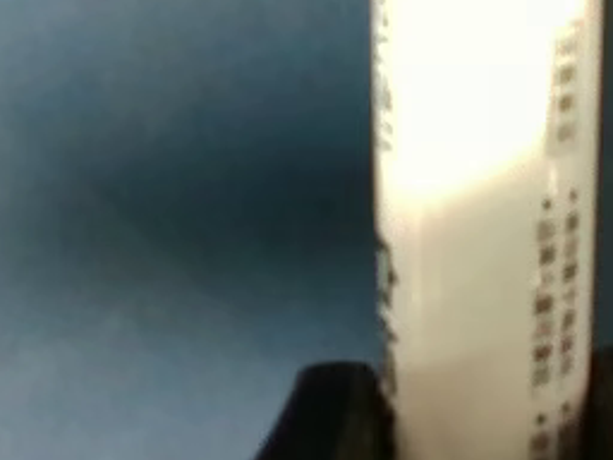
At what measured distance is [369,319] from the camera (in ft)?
0.416

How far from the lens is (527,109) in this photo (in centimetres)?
8.8

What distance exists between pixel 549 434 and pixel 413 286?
14mm

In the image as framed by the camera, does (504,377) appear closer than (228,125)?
Yes

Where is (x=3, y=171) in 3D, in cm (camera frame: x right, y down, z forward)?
(-2.5, -0.5, 12.3)

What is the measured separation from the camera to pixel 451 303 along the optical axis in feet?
0.308

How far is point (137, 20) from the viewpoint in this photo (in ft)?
0.380

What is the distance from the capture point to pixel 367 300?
12.6 centimetres

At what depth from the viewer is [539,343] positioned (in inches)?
3.75

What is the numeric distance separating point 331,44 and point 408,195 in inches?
1.01

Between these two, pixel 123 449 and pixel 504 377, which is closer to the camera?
pixel 504 377

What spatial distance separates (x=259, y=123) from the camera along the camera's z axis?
4.70 inches

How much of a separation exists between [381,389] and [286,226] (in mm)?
24

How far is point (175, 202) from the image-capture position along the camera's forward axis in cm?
12.4

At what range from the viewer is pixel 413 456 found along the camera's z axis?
10.1cm

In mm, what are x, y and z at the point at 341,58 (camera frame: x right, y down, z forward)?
(3, -14, 115)

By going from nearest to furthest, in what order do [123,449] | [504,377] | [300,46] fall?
[504,377] < [300,46] < [123,449]

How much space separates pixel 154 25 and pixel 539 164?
0.129 ft

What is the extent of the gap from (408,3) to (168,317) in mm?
51

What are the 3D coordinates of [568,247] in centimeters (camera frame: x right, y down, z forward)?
(1.7, 0.1, 9.4)

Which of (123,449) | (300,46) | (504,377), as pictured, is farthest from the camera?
(123,449)
